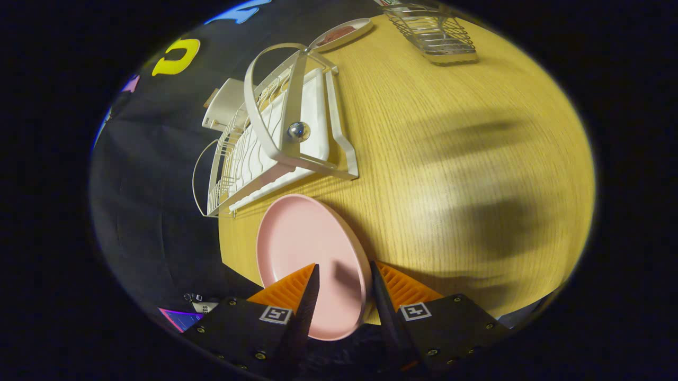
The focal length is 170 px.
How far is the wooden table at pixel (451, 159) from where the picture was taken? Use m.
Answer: 0.121 m
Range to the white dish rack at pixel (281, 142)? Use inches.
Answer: 4.3 in
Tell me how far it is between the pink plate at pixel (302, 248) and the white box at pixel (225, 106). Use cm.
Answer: 50.7 cm
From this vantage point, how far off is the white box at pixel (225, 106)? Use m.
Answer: 0.348 m
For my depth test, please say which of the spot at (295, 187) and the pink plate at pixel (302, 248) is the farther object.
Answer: the spot at (295, 187)
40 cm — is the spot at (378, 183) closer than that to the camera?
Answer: yep
